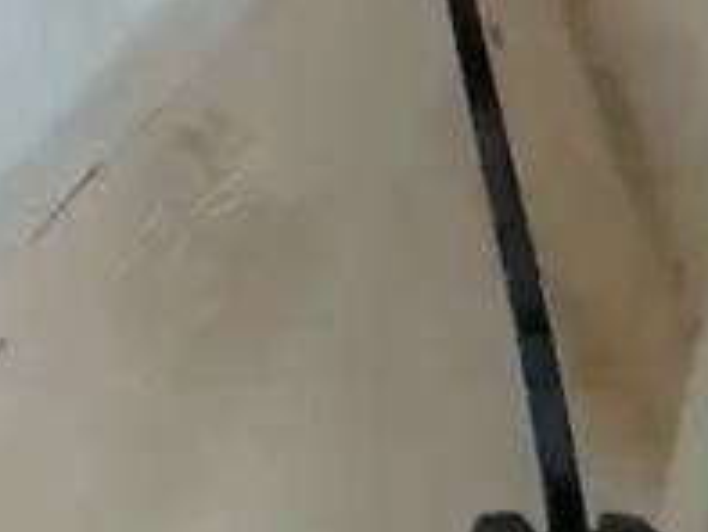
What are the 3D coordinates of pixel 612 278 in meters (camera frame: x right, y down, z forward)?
(0.038, 0.002, 0.166)

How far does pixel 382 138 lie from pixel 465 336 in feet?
0.130

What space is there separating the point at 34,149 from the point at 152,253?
28mm

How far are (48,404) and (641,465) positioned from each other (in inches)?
3.06

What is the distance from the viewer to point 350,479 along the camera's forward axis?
0.477ft

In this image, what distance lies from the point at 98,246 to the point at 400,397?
0.165 feet

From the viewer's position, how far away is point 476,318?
160mm

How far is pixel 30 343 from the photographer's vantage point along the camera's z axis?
162 mm

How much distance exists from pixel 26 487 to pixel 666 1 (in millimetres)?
132

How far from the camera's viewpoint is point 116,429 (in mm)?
153

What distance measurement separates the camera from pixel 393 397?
15.3 centimetres

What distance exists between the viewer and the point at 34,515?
145mm

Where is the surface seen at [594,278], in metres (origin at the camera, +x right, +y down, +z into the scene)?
(0.035, 0.002, 0.166)

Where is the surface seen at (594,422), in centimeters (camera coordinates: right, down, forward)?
(3.2, 2.1, 15.2)

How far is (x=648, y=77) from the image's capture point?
0.192m

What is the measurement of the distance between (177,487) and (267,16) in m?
0.087

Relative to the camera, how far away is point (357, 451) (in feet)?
0.486

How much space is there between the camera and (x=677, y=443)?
0.147m
